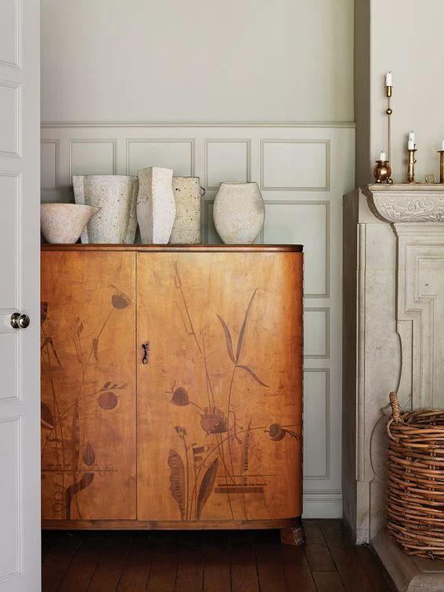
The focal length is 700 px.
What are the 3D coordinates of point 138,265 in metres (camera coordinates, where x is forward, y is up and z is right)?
(3.14, 0.14, -0.37)

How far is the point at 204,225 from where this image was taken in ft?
12.0

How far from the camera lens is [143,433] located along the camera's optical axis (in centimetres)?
315

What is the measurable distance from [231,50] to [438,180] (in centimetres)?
126

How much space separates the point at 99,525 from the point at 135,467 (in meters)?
0.30

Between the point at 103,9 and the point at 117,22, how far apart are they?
0.10m

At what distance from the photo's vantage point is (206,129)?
3.62 metres

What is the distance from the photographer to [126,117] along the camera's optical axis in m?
3.63

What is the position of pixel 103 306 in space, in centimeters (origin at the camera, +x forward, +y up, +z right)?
(315, -5, -53)

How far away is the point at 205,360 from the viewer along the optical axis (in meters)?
3.16

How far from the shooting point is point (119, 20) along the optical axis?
11.8ft

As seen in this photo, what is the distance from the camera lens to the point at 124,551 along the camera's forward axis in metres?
3.16

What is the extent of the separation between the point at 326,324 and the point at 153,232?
3.42 feet

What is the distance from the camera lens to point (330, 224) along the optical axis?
362 cm

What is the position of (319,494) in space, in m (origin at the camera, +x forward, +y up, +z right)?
(3.65, -1.03, 0.50)

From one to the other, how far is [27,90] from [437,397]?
2185 mm

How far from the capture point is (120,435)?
10.3 ft

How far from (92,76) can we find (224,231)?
1.10 metres
